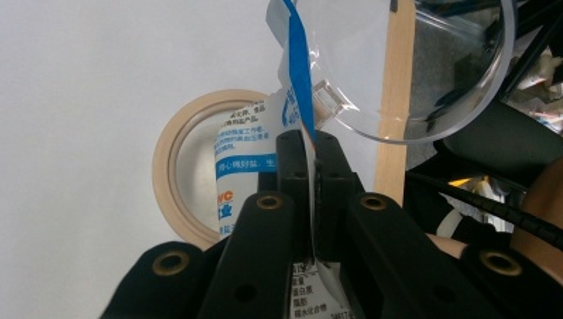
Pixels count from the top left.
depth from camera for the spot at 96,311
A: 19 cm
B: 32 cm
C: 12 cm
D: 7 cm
A
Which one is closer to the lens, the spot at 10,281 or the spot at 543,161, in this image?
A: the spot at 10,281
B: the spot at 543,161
A
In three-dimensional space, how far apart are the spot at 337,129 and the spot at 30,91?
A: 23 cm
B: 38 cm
A
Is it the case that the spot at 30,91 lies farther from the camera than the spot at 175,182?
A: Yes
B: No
A
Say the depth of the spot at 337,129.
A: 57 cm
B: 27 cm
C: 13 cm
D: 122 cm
B
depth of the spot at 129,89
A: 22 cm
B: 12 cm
A
